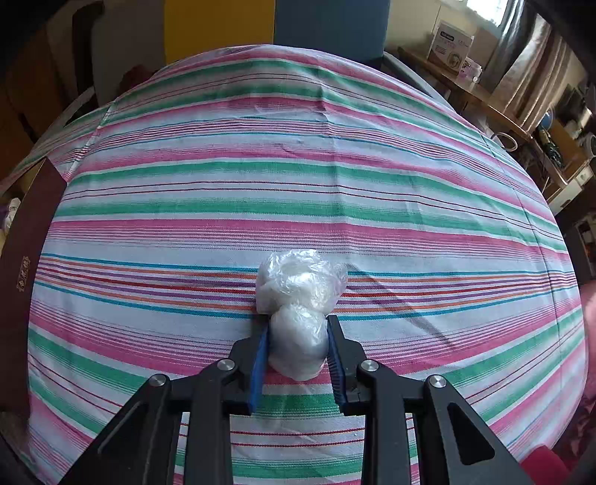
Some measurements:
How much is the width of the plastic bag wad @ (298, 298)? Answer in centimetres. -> 3.7 cm
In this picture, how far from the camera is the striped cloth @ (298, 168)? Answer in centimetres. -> 18.7 cm
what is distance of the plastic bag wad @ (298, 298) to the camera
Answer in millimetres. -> 110 mm
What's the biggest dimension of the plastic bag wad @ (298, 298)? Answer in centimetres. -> 6.8 cm
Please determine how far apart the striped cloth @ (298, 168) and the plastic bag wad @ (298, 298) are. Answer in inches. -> 4.9 in
